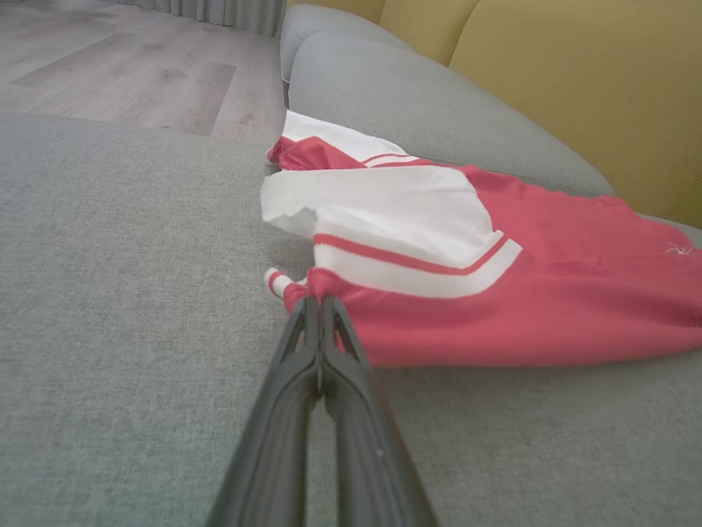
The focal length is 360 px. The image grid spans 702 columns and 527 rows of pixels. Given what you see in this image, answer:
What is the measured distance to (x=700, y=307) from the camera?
0.23 metres

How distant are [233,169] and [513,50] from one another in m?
1.19

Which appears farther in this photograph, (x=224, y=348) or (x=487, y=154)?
(x=487, y=154)

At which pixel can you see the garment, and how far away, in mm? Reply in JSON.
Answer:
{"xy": [544, 292], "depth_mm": 193}

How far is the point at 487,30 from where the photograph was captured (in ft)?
4.19

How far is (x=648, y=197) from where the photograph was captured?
0.70 m

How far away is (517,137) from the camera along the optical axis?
687mm

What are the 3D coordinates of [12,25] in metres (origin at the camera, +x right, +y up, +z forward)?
(-1.751, 1.243, 1.647)

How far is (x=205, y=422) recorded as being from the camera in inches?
4.65

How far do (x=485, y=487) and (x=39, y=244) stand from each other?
22.3cm

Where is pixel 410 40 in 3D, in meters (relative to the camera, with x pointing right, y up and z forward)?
(0.296, 1.119, 1.850)

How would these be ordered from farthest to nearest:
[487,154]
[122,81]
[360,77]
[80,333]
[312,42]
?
1. [122,81]
2. [312,42]
3. [360,77]
4. [487,154]
5. [80,333]

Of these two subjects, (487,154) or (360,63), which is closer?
(487,154)

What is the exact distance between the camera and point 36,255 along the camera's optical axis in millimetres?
151

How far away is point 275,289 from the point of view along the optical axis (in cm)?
16.5

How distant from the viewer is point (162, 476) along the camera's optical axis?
10.2 cm

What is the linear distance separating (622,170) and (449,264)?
2.543 feet

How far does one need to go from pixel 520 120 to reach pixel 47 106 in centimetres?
138.9
